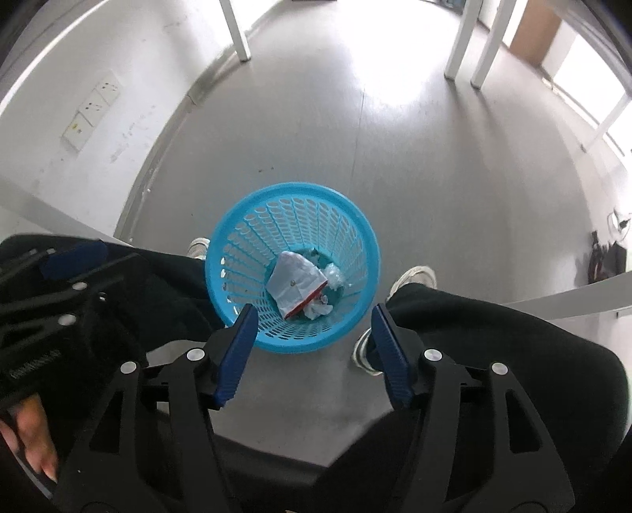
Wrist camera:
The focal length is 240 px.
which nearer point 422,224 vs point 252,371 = point 252,371
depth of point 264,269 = 55 cm
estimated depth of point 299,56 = 87 cm
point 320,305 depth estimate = 52 cm
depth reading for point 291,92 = 78 cm
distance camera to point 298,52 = 88 cm
